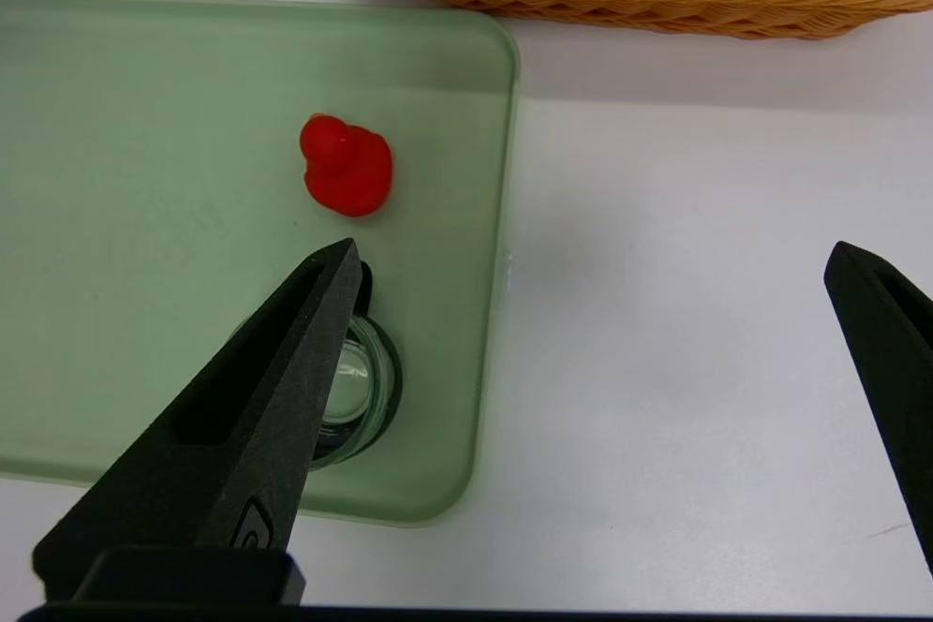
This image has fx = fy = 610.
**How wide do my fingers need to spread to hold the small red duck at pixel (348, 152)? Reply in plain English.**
The span of the small red duck at pixel (348, 152) from edge to edge is 0.045 m.

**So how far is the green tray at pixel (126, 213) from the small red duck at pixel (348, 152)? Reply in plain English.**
The green tray at pixel (126, 213) and the small red duck at pixel (348, 152) are 0.145 m apart.

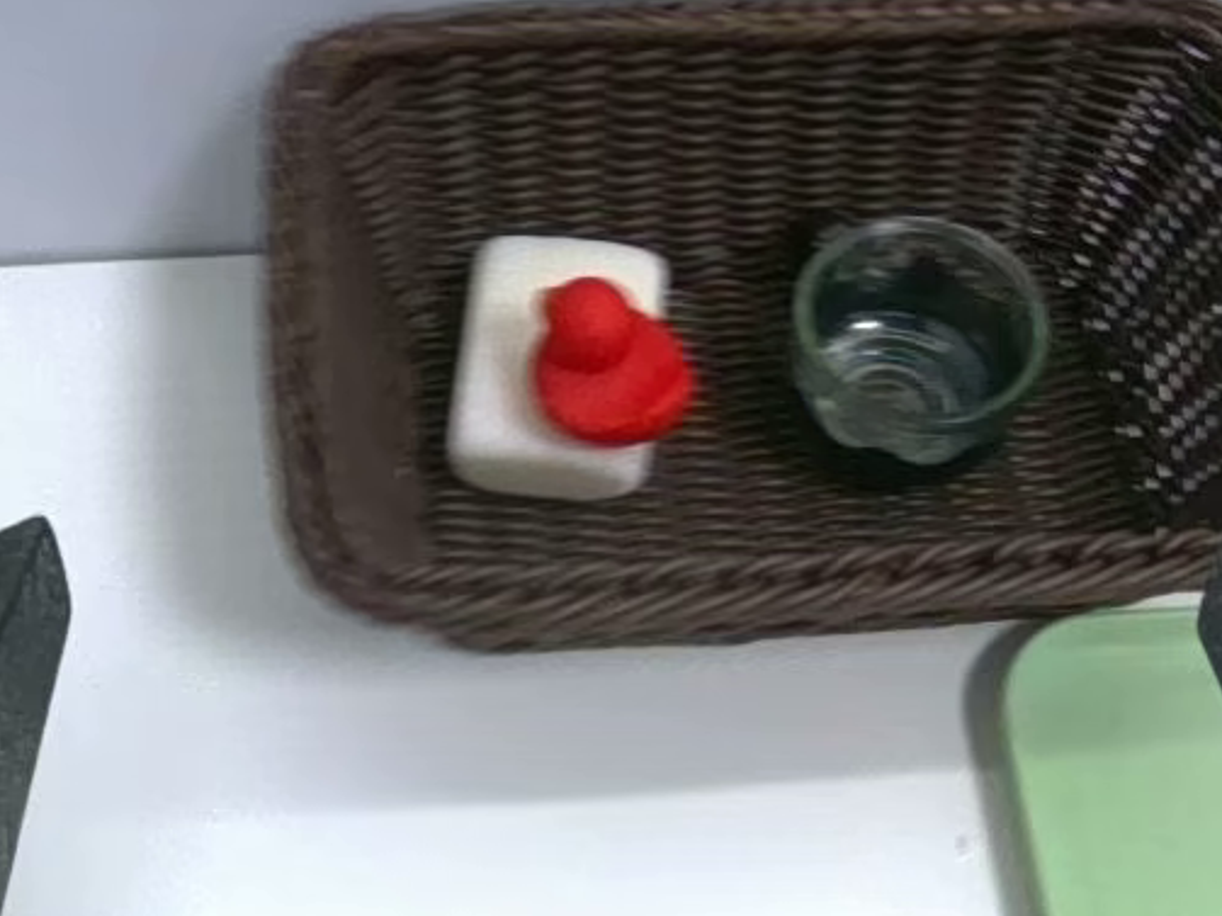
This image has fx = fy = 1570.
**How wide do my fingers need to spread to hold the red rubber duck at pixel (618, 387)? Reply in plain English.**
The span of the red rubber duck at pixel (618, 387) from edge to edge is 0.044 m.

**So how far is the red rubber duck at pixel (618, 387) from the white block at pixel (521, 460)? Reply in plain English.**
The red rubber duck at pixel (618, 387) and the white block at pixel (521, 460) are 0.039 m apart.

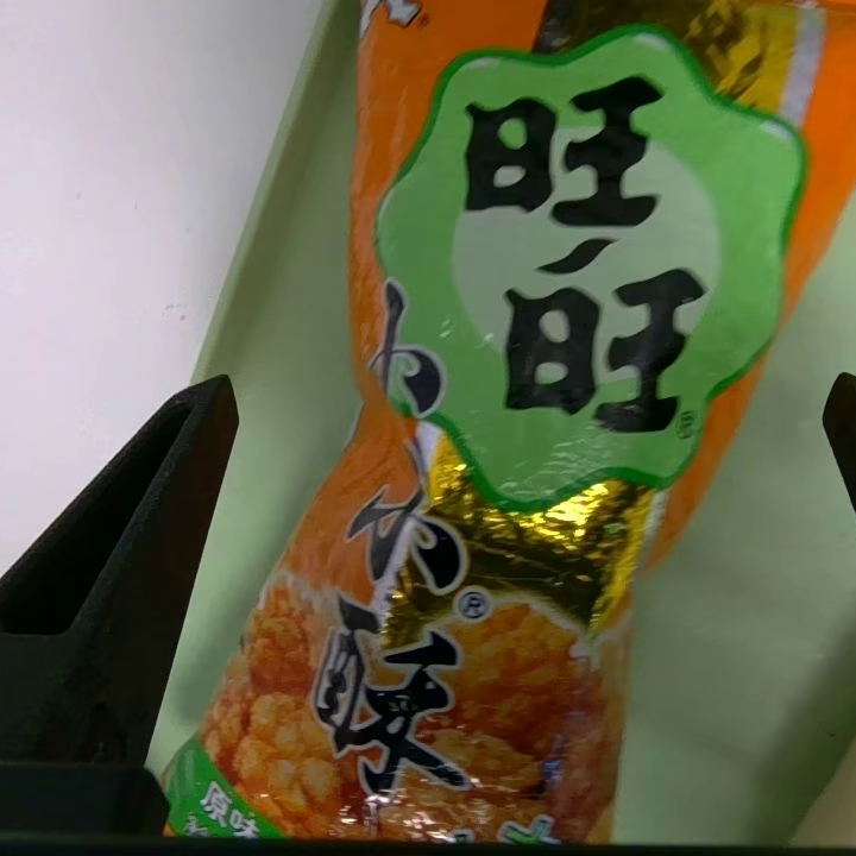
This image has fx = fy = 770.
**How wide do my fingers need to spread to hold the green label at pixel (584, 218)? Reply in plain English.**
The span of the green label at pixel (584, 218) from edge to edge is 0.062 m.

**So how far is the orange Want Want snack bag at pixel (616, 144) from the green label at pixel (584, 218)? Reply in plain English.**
The orange Want Want snack bag at pixel (616, 144) and the green label at pixel (584, 218) are 0.013 m apart.

